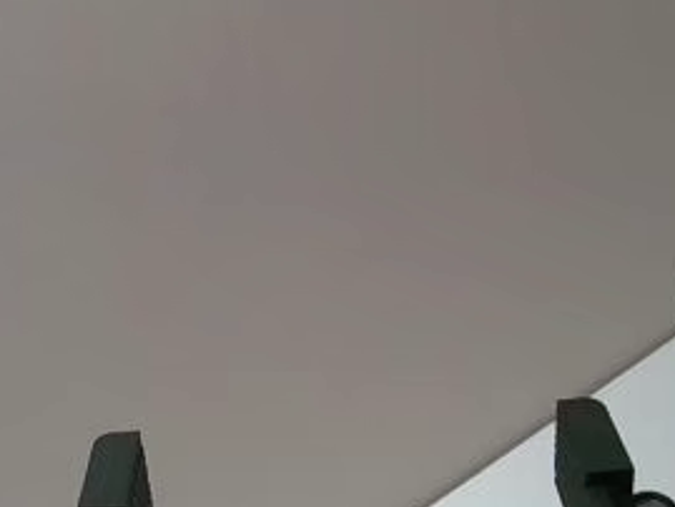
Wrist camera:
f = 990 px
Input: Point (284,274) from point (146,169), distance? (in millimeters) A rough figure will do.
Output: 68 millimetres
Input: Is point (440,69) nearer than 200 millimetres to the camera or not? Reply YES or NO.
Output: NO
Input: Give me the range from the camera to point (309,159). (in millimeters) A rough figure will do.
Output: 363 millimetres
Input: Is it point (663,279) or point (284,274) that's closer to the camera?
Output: Point (284,274)
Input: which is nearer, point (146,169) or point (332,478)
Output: Point (146,169)
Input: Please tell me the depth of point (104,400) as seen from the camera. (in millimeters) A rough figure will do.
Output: 344 millimetres
